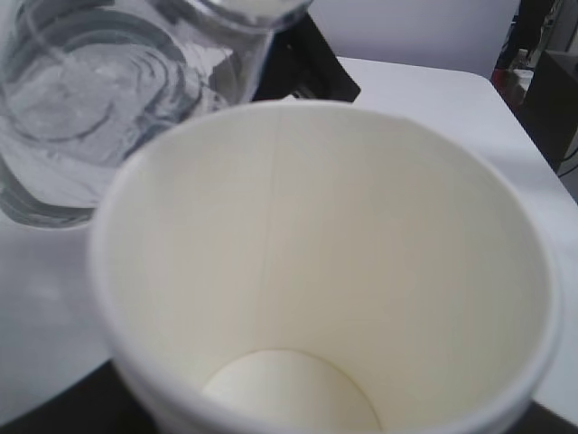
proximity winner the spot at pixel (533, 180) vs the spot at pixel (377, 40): the spot at pixel (533, 180)
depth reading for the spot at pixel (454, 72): 60.4 cm
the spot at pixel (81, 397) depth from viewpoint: 7.4 cm
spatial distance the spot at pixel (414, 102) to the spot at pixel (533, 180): 16.8 cm
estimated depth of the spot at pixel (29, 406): 18.8 cm
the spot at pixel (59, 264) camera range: 25.5 cm
